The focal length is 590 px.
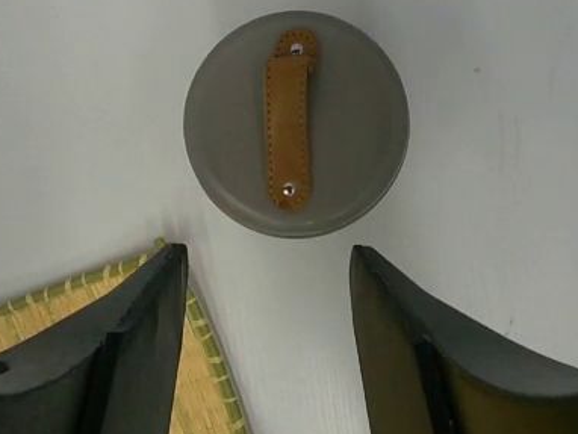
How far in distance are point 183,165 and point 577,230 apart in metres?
0.286

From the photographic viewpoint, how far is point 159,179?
17.45 inches

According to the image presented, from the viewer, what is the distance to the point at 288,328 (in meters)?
0.439

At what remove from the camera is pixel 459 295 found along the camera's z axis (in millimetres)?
428

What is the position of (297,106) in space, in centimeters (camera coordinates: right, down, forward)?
(0.3, -4.5, 23.7)

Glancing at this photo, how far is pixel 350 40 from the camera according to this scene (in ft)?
0.799

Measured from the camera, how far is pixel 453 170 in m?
0.425

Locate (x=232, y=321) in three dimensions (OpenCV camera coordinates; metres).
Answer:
(-0.042, 0.077, 0.442)

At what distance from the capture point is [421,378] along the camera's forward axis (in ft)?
0.273

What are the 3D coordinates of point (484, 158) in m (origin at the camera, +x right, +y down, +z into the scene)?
(0.139, -0.042, 0.423)

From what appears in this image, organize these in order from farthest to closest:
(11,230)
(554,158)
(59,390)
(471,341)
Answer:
(11,230), (554,158), (471,341), (59,390)

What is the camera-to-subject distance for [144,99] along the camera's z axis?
0.442 metres

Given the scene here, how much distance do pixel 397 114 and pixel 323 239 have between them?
0.198 m

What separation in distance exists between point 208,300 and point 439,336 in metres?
0.365

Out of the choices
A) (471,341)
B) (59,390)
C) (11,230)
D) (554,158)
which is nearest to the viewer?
(59,390)

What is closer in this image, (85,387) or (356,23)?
(85,387)

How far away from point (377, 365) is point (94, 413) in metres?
0.060

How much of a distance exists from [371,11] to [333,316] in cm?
22.4

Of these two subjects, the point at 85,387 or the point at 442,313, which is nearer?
the point at 85,387

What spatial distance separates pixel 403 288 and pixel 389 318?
0.046 feet

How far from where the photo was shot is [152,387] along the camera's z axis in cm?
10.8

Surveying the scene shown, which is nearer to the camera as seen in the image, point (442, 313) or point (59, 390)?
point (59, 390)

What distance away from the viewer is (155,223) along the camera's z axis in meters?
0.445
